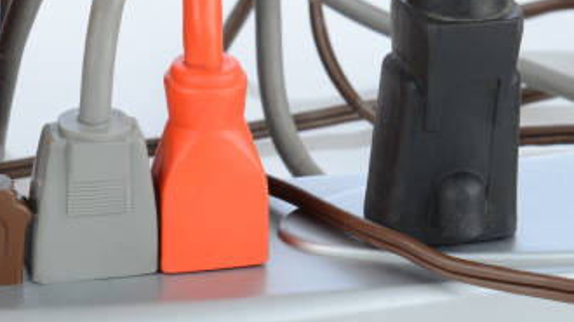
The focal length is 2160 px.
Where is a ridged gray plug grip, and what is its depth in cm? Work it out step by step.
Pixel: (93, 202)
Edge pixels: (89, 279), (96, 127)
Apparent span = √((96 - 89)² + (279 - 127)²) = 152 px
Physical span ≈ 3.1 cm
Depth = focal length · physical span / apparent span = 2160 · 3.1 / 152 = 44.1 cm
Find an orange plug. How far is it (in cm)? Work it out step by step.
Pixel: (209, 174)
Edge pixels: (202, 70), (214, 268)
Apparent span = √((214 - 202)² + (268 - 70)²) = 198 px
Physical span ≈ 4.1 cm
Depth = focal length · physical span / apparent span = 2160 · 4.1 / 198 = 44.7 cm
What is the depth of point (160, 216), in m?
0.455
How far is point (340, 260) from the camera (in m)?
0.461
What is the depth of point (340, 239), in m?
0.466
